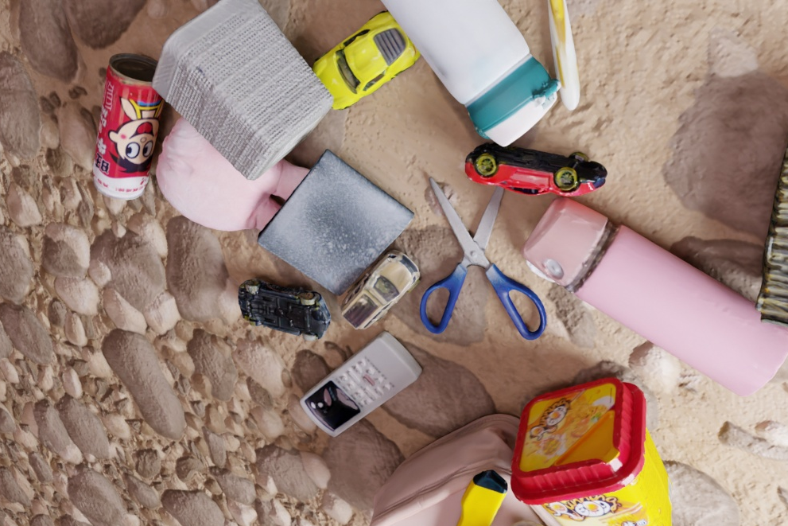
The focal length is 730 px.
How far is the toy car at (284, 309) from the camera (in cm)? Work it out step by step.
Endpoints: (238, 294), (331, 321)
Physical size ≈ 9.7 cm
Size in the image = √((331 - 238)² + (321 - 294)²) = 97 px
Depth = focal length · physical size / size in the image = 730 · 9.7 / 97 = 73.0 cm
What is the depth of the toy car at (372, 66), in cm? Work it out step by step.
Endpoints: (325, 87), (404, 32)
Physical size ≈ 7.8 cm
Size in the image = √((404 - 325)² + (87 - 32)²) = 96 px
Depth = focal length · physical size / size in the image = 730 · 7.8 / 96 = 59.3 cm
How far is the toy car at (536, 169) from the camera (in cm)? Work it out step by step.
Endpoints: (465, 162), (606, 178)
Physical size ≈ 10.9 cm
Size in the image = √((606 - 465)² + (178 - 162)²) = 142 px
Depth = focal length · physical size / size in the image = 730 · 10.9 / 142 = 56.0 cm
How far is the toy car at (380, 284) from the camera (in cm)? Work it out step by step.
Endpoints: (347, 321), (410, 258)
Physical size ≈ 8.3 cm
Size in the image = √((410 - 347)² + (321 - 258)²) = 89 px
Depth = focal length · physical size / size in the image = 730 · 8.3 / 89 = 68.1 cm
